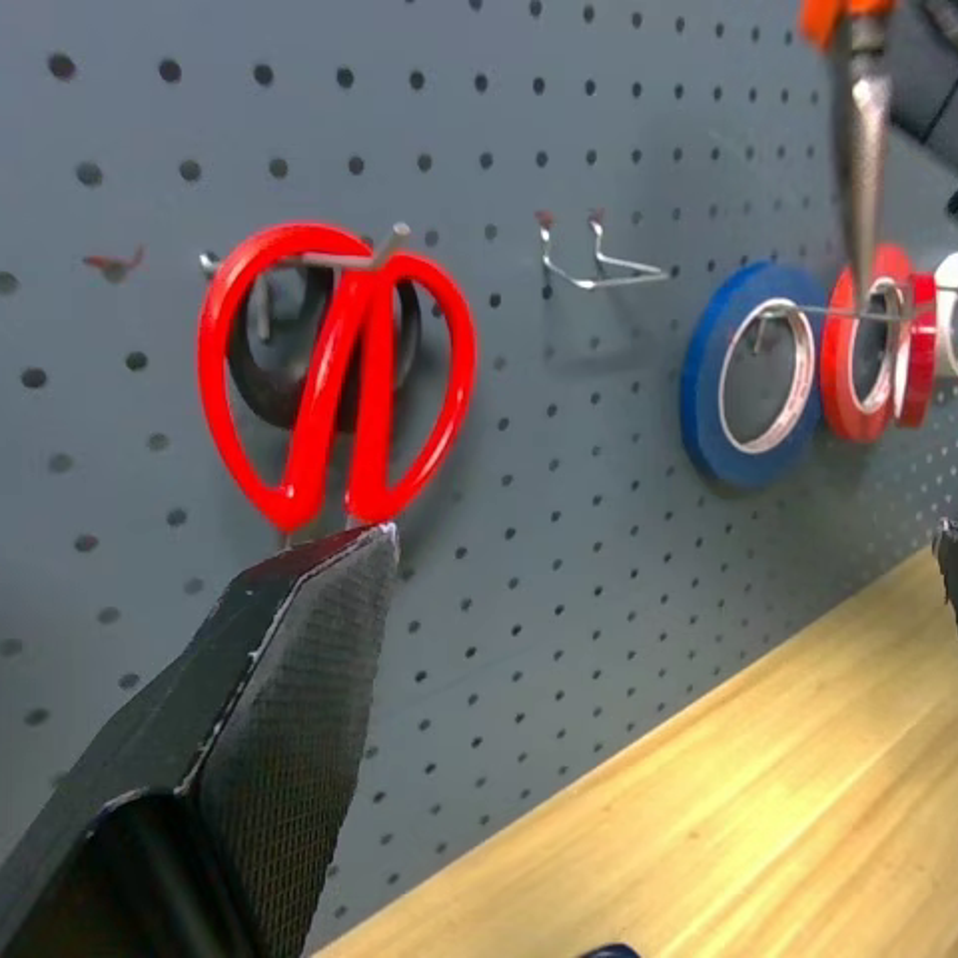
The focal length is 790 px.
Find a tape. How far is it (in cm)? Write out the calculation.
Position in the image: (759, 290)
Endpoints: (745, 488), (757, 265)
Apparent size = sqrt((757 - 745)^2 + (488 - 265)^2) = 223 px
Actual size: about 11.4 cm
Distance from the camera = focal length * actual size / apparent size = 790 * 11.4 / 223 = 40.4 cm
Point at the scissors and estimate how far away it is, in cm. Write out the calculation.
Position in the image: (360, 314)
Endpoints: (198, 380), (472, 380)
Apparent size = 472 - 198 = 274 px
Actual size: about 8.1 cm
Distance from the camera = focal length * actual size / apparent size = 790 * 8.1 / 274 = 23.4 cm
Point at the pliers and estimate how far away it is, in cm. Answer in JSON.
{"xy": [857, 40], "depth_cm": 18.2}
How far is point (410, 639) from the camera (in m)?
0.31
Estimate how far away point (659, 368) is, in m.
0.36
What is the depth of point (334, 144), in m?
0.23
